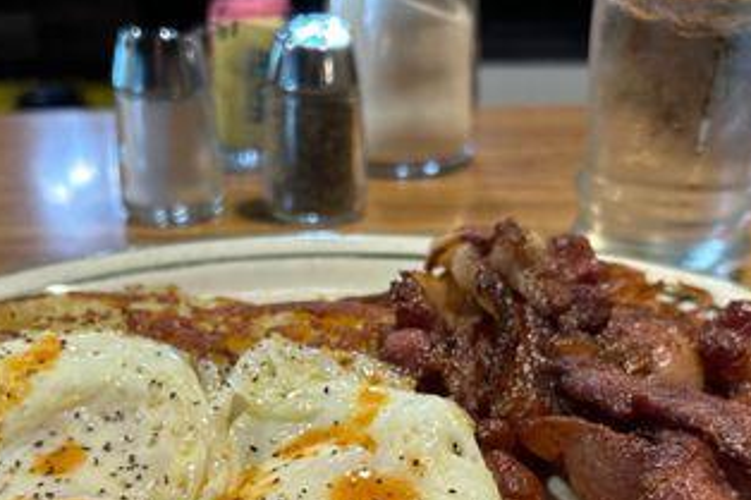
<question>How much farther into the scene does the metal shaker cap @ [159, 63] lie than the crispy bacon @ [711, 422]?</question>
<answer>roughly 18.2 cm</answer>
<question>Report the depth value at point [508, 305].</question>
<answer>roughly 38.5 cm</answer>
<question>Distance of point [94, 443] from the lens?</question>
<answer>roughly 34.5 cm</answer>
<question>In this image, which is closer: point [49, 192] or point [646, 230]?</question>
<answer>point [646, 230]</answer>
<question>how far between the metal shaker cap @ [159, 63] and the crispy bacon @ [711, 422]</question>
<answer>roughly 26.5 cm</answer>
